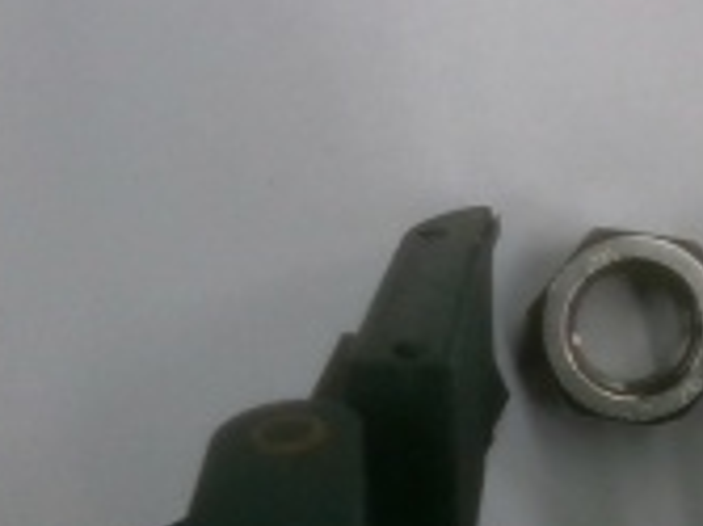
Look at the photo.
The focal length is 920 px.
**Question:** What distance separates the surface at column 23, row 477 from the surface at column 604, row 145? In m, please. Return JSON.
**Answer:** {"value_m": 0.082}

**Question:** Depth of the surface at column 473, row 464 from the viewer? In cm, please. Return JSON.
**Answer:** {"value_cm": 8.1}

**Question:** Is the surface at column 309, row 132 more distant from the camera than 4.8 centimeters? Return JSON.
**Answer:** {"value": true}

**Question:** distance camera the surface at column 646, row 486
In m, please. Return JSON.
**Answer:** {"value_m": 0.107}

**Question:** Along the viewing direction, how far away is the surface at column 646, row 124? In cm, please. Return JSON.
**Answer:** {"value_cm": 10.9}

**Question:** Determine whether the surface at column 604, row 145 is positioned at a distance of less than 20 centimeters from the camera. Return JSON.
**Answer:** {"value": true}

